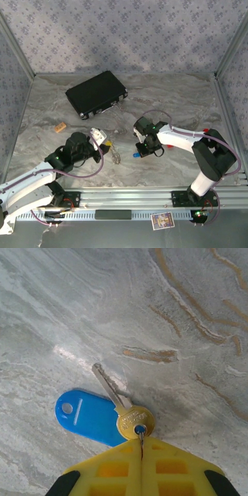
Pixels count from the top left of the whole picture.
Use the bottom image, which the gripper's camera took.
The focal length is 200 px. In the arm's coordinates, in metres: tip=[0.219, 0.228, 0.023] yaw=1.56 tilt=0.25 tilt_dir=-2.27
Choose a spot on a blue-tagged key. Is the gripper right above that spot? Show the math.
Blue-tagged key: pixel (135, 422)
Spot straight below the gripper: (144, 440)
Offset right in the image ~ -0.004 m
Offset up in the image ~ 0.010 m
Image right, in the arm's axes = (cos(yaw), sin(yaw)) = (cos(1.56), sin(1.56)) = (0.011, 1.000)
Image up, in the arm's axes = (-sin(yaw), cos(yaw)) = (-1.000, 0.011)
Move = offset right * image right + offset up * image up = -0.004 * (0.011, 1.000) + 0.010 * (-1.000, 0.011) = (-0.010, -0.004) m
Target = tip + move = (0.219, 0.228) + (-0.010, -0.004) = (0.209, 0.224) m
Length of the move = sqrt((-0.010)**2 + (-0.004)**2) = 0.011 m
Lined up (within 0.02 m)? 0.011 < 0.02, so yes
